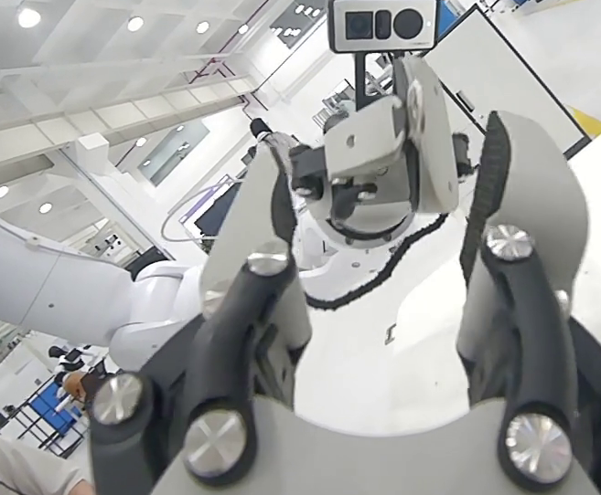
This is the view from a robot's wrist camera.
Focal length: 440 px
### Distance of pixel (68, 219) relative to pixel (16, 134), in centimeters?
In the real scene, pixel (16, 134) and pixel (68, 219) are separated by 147.1 cm, point to point.

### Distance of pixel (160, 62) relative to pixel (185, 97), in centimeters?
In the real scene, pixel (185, 97) and pixel (160, 62) are separated by 58.2 cm, point to point.

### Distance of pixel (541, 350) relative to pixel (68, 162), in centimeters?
In the real scene, pixel (68, 162) and pixel (541, 350) are separated by 602.9 cm, point to point.

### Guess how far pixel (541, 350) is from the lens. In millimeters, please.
Along the camera's viewing axis, pixel (541, 350) is 65 mm out.

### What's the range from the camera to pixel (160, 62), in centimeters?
Measured from the camera, pixel (160, 62) is 591.5 cm away.

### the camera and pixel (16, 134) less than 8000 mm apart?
yes

